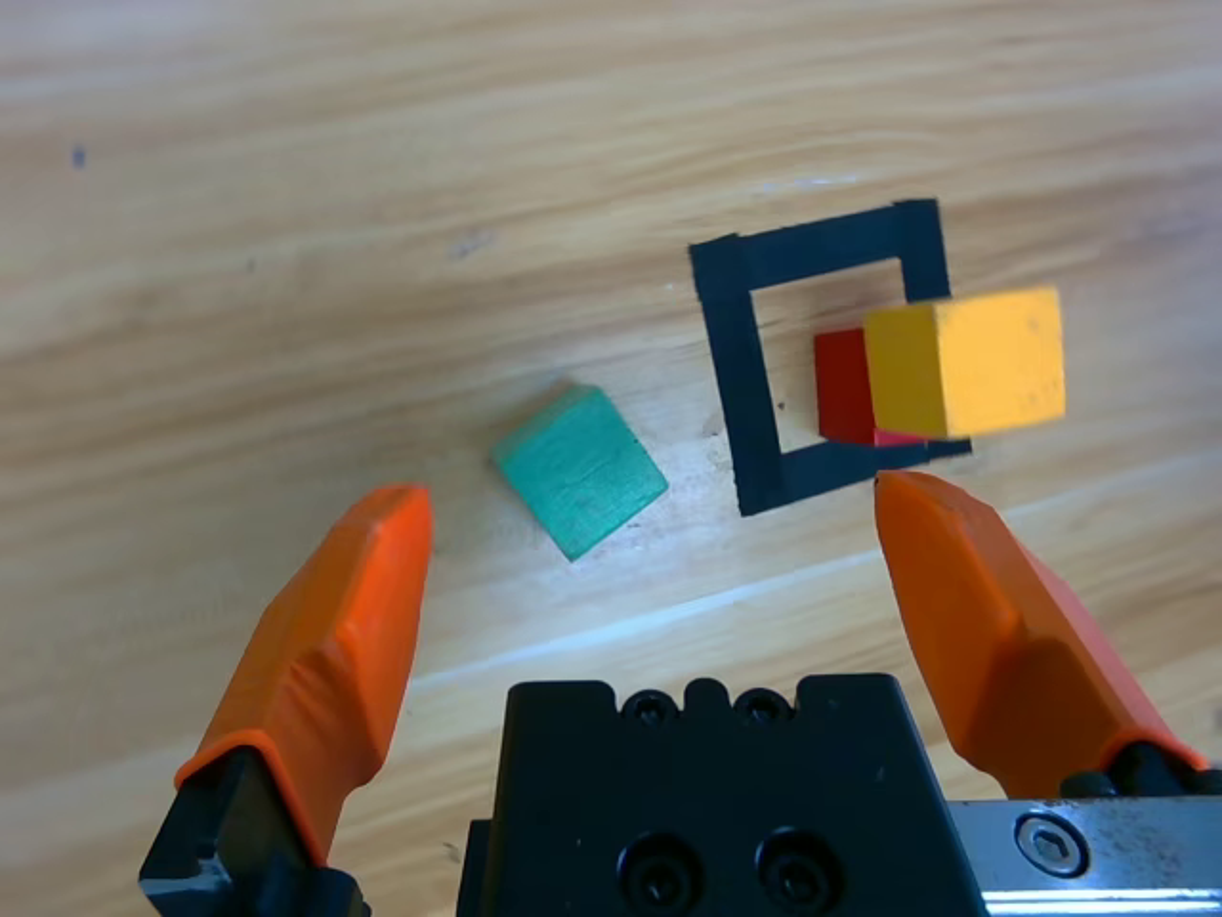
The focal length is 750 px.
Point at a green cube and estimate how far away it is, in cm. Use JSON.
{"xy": [583, 472], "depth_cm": 23.2}
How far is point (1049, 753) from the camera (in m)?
0.10
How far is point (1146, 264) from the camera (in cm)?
31.0
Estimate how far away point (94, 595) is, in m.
0.25
